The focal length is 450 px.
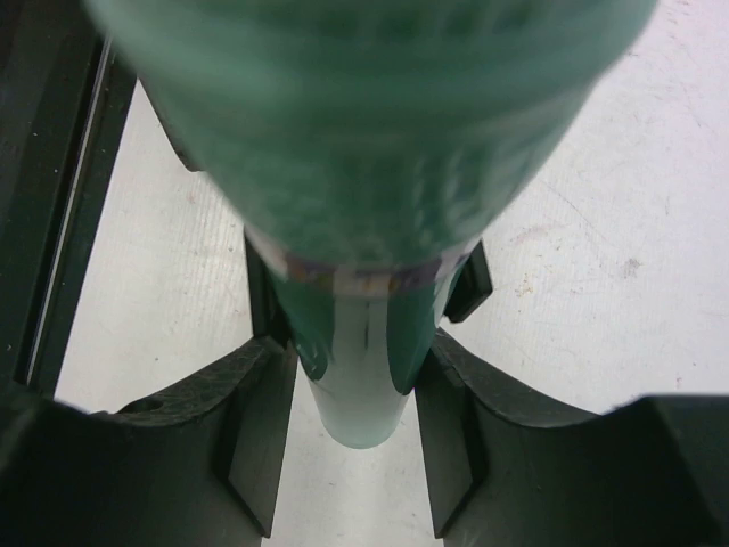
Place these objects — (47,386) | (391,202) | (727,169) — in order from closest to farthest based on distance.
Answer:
(391,202)
(47,386)
(727,169)

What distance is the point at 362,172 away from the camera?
63mm

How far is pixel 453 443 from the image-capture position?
0.288 feet

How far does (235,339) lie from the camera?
0.353 meters

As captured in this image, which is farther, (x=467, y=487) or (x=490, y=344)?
(x=490, y=344)

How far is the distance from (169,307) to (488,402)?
32.4 centimetres

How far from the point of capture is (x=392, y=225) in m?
0.072

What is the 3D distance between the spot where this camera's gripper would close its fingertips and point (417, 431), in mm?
236

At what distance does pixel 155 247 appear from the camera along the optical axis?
35.6 cm

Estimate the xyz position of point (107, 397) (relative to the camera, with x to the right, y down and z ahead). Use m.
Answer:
(-0.196, 0.096, 0.342)

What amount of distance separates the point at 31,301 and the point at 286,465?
9.32 inches

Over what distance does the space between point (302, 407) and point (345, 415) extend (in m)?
0.209

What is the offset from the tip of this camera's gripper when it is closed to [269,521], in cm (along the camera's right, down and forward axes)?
(-2.2, 4.7, -3.1)

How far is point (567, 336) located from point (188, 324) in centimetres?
30.7

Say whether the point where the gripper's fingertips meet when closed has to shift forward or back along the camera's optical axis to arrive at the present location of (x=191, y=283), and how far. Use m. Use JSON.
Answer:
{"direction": "forward", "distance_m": 0.206}

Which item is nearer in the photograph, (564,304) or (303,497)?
(303,497)

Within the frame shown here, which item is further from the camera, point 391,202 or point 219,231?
point 219,231

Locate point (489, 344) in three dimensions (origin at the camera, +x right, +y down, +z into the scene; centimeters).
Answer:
(10.3, 5.9, 36.5)

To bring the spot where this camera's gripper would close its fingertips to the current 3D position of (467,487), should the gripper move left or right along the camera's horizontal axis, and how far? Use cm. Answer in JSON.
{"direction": "right", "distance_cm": 2.1}

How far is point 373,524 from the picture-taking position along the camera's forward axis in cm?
34.5

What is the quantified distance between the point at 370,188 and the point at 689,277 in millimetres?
422

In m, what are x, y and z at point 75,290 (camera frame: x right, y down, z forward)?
(-0.227, 0.014, 0.351)

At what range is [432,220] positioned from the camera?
2.88 inches

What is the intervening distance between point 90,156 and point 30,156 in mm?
45

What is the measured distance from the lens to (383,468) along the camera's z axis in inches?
13.77

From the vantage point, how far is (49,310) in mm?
349

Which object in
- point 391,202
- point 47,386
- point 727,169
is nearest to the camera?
point 391,202
